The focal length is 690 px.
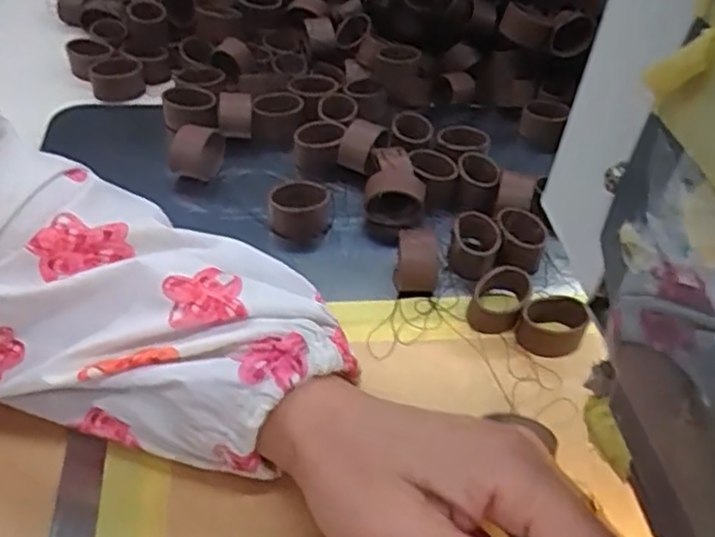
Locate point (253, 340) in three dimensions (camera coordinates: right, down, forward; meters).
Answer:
(-0.035, 0.025, 0.238)

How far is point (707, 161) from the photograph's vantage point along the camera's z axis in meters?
0.114

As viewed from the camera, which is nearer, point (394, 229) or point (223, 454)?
point (223, 454)

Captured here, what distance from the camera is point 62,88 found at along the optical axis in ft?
1.747

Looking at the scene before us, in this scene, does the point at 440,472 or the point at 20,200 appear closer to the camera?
the point at 440,472

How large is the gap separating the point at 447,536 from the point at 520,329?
0.464ft

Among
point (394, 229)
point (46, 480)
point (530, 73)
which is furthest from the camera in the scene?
point (530, 73)

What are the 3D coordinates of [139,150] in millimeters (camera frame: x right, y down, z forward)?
(-129, -70, 422)

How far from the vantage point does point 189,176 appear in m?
0.389

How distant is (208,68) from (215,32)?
32 mm

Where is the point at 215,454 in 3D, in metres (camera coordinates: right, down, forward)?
(-0.048, 0.064, 0.241)

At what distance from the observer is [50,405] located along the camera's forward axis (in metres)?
0.259

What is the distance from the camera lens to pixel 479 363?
309 millimetres

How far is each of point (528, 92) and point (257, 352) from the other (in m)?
0.303

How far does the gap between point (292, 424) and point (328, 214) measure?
15.9cm

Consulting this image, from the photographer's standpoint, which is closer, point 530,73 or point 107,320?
point 107,320

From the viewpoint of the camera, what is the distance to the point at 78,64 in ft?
1.509

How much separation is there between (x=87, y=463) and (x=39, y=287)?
0.259 feet

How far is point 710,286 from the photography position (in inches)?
4.48

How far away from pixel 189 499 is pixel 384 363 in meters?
0.099

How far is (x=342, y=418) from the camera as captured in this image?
22.2 centimetres

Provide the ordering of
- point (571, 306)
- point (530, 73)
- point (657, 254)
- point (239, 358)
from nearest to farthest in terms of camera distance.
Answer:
point (657, 254) < point (239, 358) < point (571, 306) < point (530, 73)

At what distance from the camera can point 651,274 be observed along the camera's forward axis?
0.433 feet
